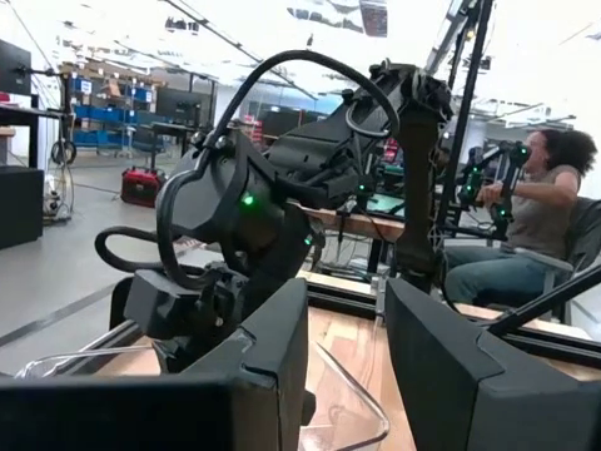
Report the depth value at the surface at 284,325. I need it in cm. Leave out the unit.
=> 7.7
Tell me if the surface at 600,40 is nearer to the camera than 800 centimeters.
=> yes
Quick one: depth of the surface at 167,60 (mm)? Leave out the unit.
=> 5561
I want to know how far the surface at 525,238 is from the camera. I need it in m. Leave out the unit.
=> 1.703
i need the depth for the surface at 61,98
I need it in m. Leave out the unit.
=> 4.309
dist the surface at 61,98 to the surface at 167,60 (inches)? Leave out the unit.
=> 66.5
